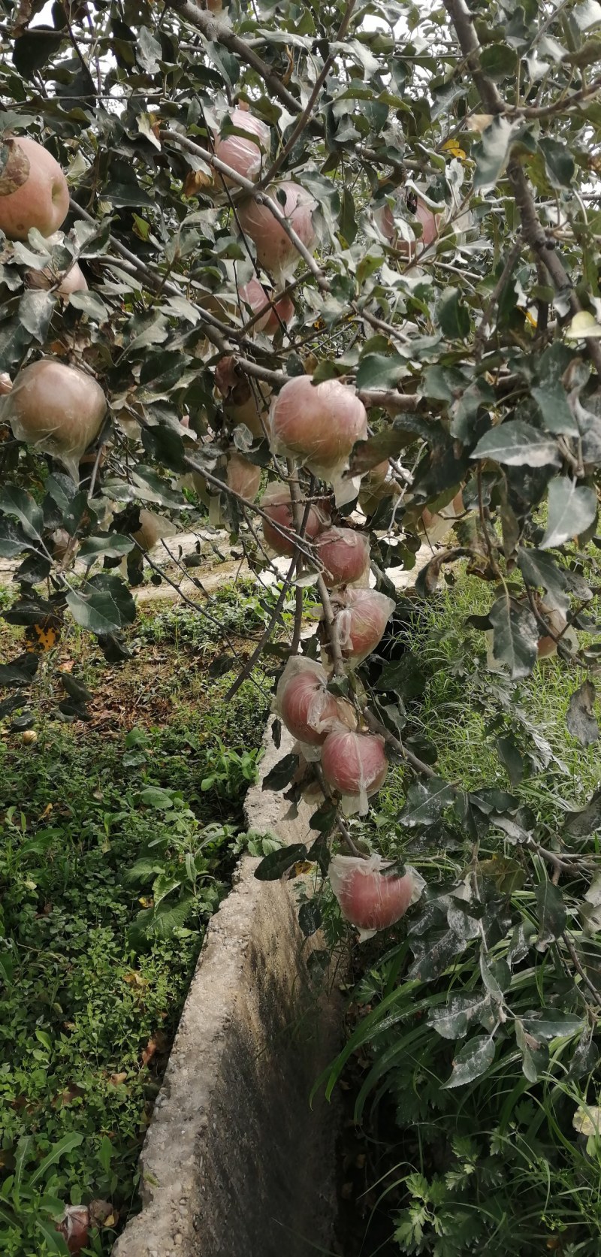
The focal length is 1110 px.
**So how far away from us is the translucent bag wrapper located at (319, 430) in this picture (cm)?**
Approx. 100.7 cm

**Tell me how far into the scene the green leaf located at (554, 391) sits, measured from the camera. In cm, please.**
Approx. 79.9 cm

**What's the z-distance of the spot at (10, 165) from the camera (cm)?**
Approx. 97.1 cm

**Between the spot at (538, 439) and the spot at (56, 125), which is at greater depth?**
The spot at (56, 125)

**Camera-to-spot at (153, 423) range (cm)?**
Approx. 110.2 cm

